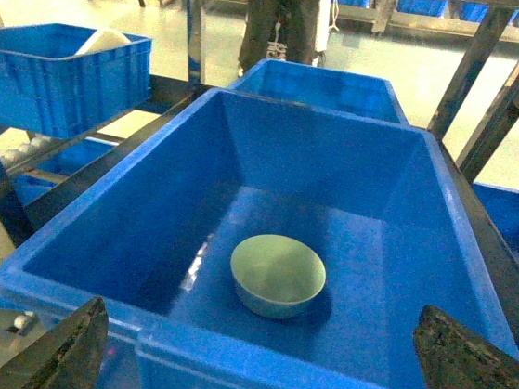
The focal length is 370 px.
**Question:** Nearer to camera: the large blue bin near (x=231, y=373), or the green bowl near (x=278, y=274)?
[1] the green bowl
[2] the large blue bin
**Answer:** [2] the large blue bin

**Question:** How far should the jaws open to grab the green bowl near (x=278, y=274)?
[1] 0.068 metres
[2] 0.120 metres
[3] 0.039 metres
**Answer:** [2] 0.120 metres

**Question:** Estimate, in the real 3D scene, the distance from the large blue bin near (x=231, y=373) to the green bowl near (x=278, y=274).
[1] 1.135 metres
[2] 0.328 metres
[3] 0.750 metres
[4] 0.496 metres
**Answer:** [2] 0.328 metres

